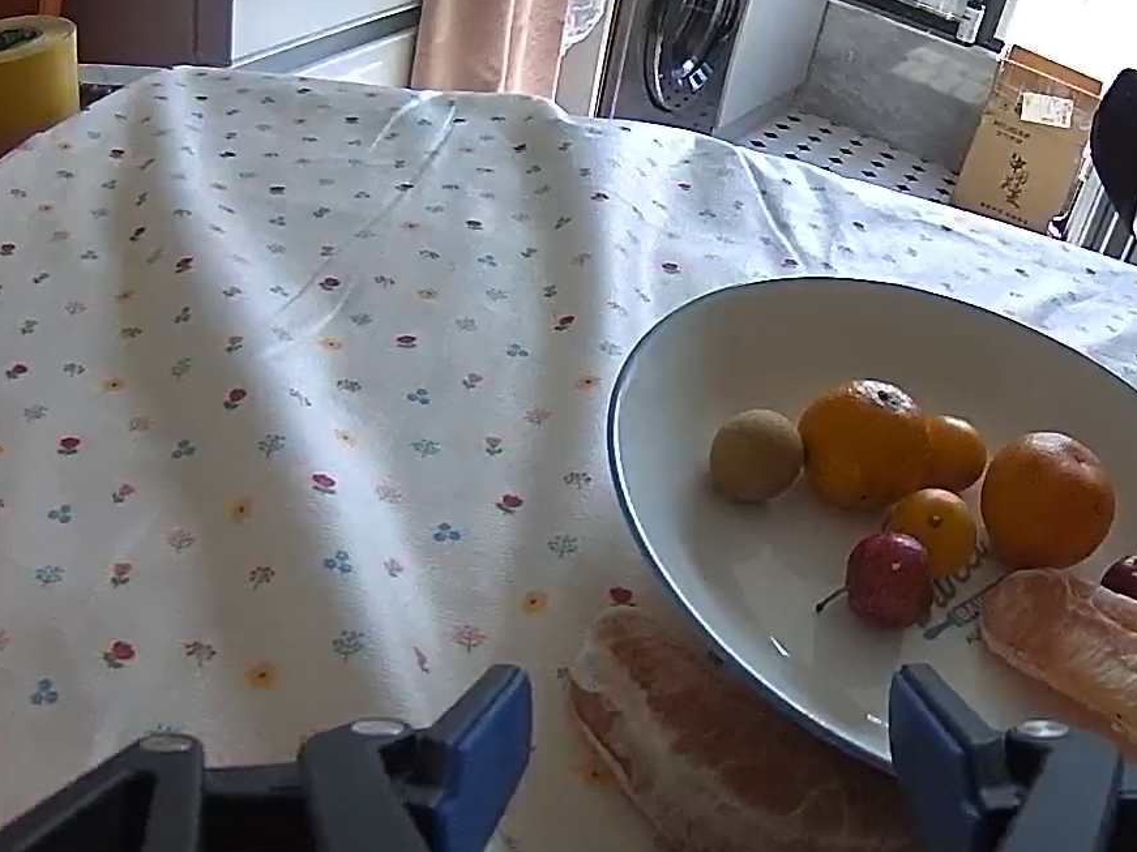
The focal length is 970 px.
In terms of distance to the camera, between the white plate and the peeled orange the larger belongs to the white plate.
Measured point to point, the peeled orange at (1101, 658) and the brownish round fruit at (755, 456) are 11.0 cm apart.
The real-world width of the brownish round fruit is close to 2.7 cm.
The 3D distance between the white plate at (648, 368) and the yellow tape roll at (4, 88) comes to 35.2 cm.
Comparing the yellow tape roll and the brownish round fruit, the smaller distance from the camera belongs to the brownish round fruit.
